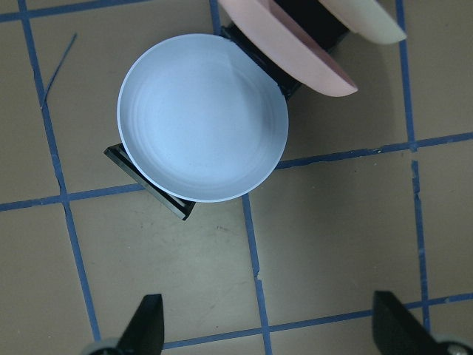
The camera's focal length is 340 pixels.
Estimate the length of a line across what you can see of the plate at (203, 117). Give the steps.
Real size ≈ 20.2 cm
Opposite edges: (136, 60), (264, 180)
Size in pixels = √((264 − 136)² + (180 − 60)²) = 175 px
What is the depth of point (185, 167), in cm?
43.6
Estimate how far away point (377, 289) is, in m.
0.508
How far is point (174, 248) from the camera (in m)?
0.486
